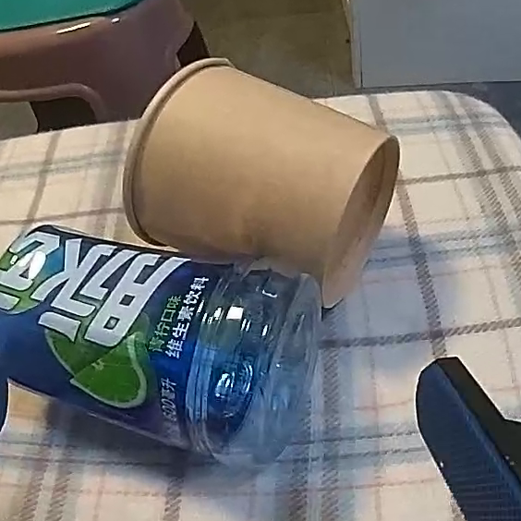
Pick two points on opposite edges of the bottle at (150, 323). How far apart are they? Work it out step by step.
Actual size ≈ 5.9 cm
Edges: (130, 428), (164, 252)
Size in the image = √((164 - 130)² + (428 - 252)²) = 179 px
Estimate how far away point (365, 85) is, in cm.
126.2
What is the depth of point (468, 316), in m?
0.217
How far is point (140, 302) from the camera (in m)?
0.173
